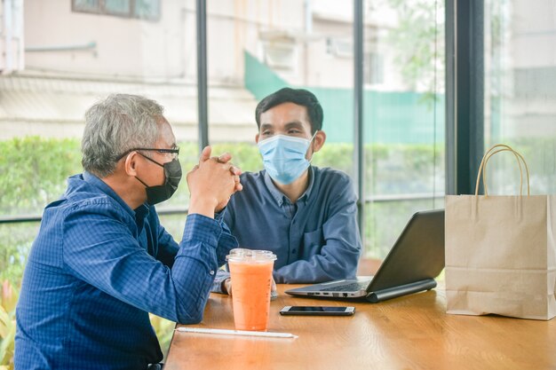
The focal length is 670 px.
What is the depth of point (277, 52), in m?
3.932
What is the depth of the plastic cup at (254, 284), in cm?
139.3
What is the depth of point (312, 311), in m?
1.562
